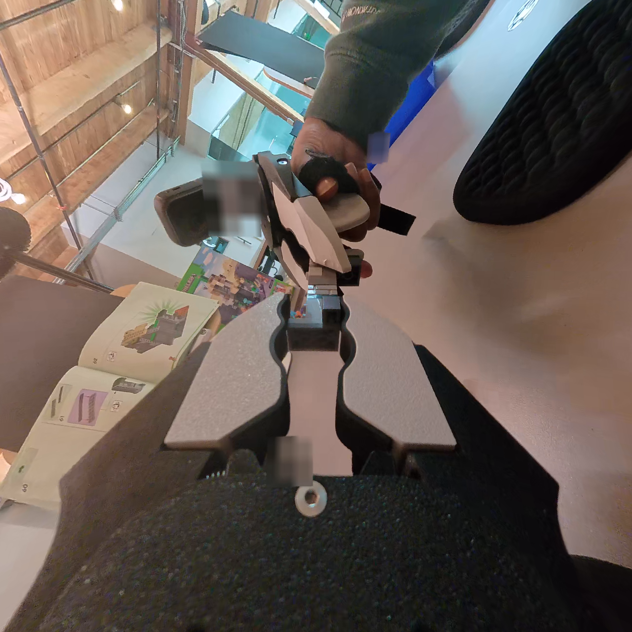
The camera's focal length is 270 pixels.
How far is the open instruction booklet at (x=136, y=342) from where the picture was taken?
Answer:
Around 47.3 cm.
Quick one: depth of the point at (x=166, y=251)?
Answer:
Around 478.8 cm.
delta depth the point at (x=17, y=181) vs the point at (x=487, y=142)?
Answer:
Around 288.5 cm.
Checking: how far is the point at (x=166, y=251) from the open instruction booklet at (x=136, y=342)?
Answer:
Around 508.0 cm.
Between the point at (x=14, y=72) and the point at (x=582, y=121), which is at greater depth?
Answer:
The point at (x=14, y=72).
Nearer to camera: the point at (x=437, y=228), or the point at (x=612, y=300)?
Answer:
The point at (x=612, y=300).
